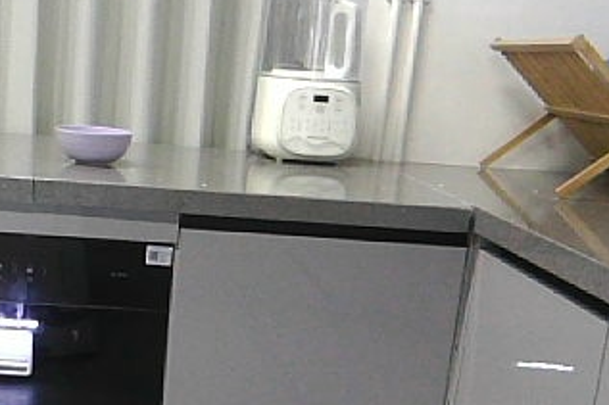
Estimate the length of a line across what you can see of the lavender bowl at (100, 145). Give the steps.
True span ≈ 11.3 cm
Edge pixels: (62, 145), (129, 145)
Apparent span = 129 − 62 = 67 px
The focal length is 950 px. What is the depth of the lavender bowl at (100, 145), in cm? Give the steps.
Depth = focal length × true span / apparent span = 950 × 11.3 / 67 = 160.2 cm
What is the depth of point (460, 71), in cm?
207.6
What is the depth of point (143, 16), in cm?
201.1
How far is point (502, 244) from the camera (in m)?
1.402
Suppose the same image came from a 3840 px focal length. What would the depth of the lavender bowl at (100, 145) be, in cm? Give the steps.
Depth = focal length × true span / apparent span = 3840 × 11.3 / 67 = 647.6 cm
